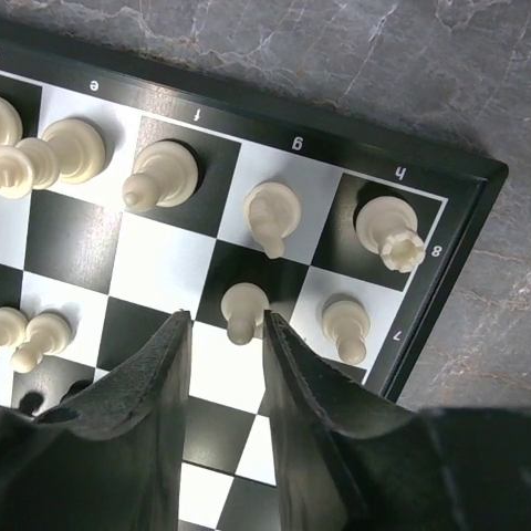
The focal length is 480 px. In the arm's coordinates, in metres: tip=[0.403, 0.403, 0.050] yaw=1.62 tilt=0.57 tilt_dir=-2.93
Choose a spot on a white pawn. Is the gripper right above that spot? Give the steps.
White pawn: at (243, 310)
Going straight down, the gripper lands at: (226, 321)
Gap right in the image ≈ 0.005 m
Gap up in the image ≈ 0.002 m
Image right, in the arm's axes = (cos(yaw), sin(yaw)) = (cos(1.62), sin(1.62)) = (-0.049, 0.999)
Image up, in the arm's axes = (-sin(yaw), cos(yaw)) = (-0.999, -0.049)
Move = gap right · image right + gap up · image up = 0.005 · (-0.049, 0.999) + 0.002 · (-0.999, -0.049) = (-0.002, 0.005) m
Target = tip + move = (0.403, 0.403) + (-0.002, 0.005) = (0.401, 0.408) m
Length of the move = √((-0.002)² + 0.005²) = 0.005 m
Lined up (within 0.02 m)? 0.005 < 0.02, so yes
